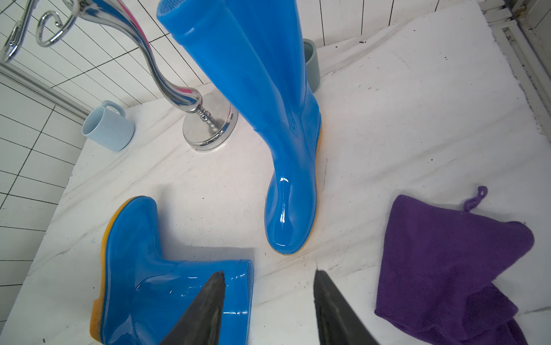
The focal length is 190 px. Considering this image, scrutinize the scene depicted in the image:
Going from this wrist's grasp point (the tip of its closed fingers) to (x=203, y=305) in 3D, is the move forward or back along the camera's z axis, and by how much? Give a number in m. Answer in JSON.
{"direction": "back", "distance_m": 0.027}

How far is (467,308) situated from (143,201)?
0.506 meters

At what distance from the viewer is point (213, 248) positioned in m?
0.358

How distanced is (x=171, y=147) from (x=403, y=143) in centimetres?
51.4

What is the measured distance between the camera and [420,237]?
0.234 meters

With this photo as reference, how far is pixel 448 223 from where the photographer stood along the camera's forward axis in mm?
232

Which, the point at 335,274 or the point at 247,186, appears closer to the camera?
the point at 335,274

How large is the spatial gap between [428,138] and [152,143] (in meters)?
0.628

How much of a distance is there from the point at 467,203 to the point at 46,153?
3.488ft

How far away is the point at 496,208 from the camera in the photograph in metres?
0.241

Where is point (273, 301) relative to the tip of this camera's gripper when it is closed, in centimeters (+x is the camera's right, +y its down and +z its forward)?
(0.7, 13.0, 19.4)

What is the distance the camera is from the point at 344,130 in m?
0.352

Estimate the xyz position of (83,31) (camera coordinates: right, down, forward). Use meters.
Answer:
(-0.451, -0.320, 0.470)

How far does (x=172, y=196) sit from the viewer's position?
44.3 cm

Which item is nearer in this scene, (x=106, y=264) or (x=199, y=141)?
(x=106, y=264)

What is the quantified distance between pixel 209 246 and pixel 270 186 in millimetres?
162

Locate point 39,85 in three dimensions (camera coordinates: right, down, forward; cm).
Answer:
(-74.7, -26.3, 62.7)

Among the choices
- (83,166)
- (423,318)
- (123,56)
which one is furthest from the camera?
(83,166)

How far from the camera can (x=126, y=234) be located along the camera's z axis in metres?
0.362

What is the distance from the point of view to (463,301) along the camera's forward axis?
199mm

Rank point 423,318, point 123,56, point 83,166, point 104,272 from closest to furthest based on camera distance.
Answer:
point 423,318, point 104,272, point 123,56, point 83,166

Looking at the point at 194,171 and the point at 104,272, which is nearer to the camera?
the point at 104,272

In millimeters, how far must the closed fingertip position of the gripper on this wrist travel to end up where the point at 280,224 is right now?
187

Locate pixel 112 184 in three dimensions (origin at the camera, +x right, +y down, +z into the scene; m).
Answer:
(-0.441, 0.032, 0.542)

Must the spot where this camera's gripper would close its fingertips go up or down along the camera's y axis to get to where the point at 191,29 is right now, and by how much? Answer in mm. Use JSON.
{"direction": "up", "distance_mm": 139}

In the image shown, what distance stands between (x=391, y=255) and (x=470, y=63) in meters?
0.324

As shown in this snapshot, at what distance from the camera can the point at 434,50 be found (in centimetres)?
34.5
